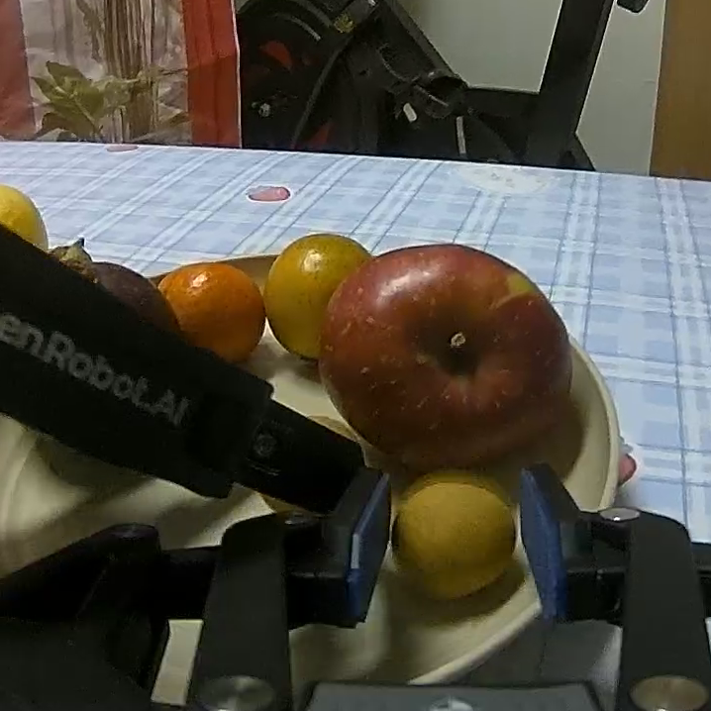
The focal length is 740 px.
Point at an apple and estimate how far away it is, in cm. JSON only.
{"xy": [442, 353], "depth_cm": 18.6}
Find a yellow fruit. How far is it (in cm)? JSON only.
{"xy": [304, 277], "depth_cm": 24.0}
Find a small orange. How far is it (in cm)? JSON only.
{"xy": [216, 304], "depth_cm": 23.4}
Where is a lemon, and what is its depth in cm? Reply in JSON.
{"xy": [7, 201], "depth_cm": 27.8}
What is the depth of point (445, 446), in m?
0.189
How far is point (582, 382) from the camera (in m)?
0.210
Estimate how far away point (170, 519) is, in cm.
18.7
